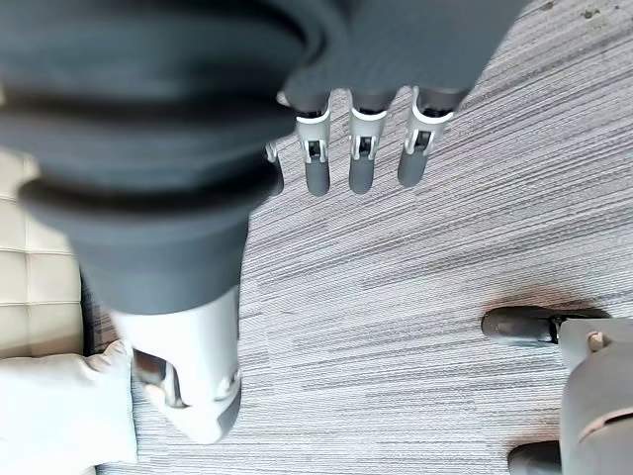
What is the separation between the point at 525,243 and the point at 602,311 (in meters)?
0.145

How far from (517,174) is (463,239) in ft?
0.458

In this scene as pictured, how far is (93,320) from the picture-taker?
4.060ft

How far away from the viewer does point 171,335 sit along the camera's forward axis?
0.068 m

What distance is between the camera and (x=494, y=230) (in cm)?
56.1

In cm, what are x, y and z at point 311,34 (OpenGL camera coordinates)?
(0.2, 3.8, -5.5)

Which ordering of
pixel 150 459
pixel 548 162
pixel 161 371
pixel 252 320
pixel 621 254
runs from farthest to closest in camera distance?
1. pixel 150 459
2. pixel 252 320
3. pixel 548 162
4. pixel 621 254
5. pixel 161 371

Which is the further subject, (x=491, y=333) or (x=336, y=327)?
(x=336, y=327)

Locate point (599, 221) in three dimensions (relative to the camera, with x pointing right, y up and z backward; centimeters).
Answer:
(46.5, 4.9, -48.6)

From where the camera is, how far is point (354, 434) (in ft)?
2.236

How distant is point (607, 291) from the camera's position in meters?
0.479

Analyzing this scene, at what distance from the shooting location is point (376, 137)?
16.3 centimetres

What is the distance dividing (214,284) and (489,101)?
0.680 m

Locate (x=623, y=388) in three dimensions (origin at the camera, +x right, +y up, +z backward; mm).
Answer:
(206, -87, -196)

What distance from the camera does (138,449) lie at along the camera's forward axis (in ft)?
3.463

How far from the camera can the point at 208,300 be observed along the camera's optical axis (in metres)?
0.066

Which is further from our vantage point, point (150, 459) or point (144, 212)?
point (150, 459)

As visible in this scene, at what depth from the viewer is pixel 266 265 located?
82.8 centimetres

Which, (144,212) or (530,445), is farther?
(530,445)

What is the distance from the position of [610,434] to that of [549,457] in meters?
0.447

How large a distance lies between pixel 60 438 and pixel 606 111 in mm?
1494

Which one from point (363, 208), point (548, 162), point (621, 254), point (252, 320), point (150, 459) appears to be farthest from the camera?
point (150, 459)

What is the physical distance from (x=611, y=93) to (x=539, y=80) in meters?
0.104
